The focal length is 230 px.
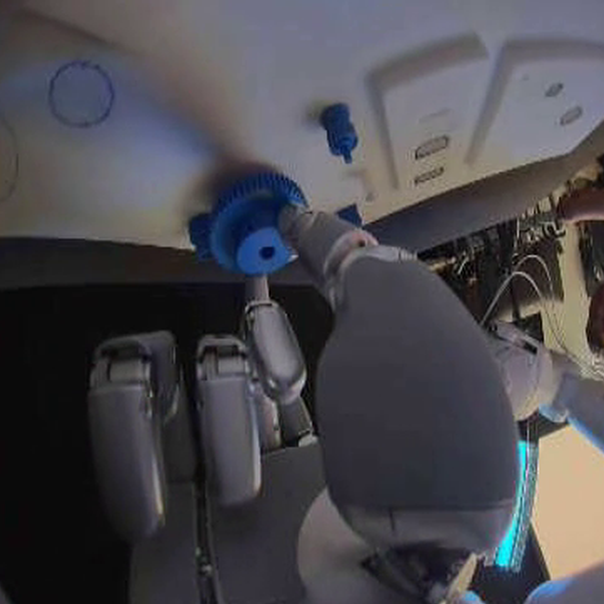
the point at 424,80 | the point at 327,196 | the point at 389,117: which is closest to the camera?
the point at 424,80

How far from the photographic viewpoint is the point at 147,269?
189 mm

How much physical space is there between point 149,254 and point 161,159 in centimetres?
10.7

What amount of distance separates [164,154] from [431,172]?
0.176m

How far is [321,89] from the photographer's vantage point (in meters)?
0.078

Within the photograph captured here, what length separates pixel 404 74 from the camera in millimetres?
69

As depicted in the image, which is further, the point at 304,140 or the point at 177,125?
the point at 304,140

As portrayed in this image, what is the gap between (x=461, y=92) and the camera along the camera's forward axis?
0.074 meters

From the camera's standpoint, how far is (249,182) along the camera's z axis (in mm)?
116

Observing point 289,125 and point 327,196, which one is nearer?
point 289,125

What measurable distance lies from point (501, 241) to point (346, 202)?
76.9 centimetres

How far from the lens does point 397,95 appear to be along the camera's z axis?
7.7 centimetres

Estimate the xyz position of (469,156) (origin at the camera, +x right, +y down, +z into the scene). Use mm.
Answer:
(127, -93, 130)

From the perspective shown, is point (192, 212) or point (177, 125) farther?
point (192, 212)

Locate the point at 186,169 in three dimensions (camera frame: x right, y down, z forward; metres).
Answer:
(-0.058, -0.052, 0.097)

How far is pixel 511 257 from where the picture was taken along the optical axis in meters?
0.546

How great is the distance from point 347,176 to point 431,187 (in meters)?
0.093

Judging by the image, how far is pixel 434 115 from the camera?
0.291 feet

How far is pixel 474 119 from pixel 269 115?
11.8 cm

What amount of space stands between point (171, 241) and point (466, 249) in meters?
1.375

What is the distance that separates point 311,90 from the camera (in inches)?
3.04

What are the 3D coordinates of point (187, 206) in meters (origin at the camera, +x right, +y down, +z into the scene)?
(-0.070, -0.047, 0.123)

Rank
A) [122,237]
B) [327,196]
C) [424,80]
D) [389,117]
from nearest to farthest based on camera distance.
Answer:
1. [424,80]
2. [389,117]
3. [122,237]
4. [327,196]
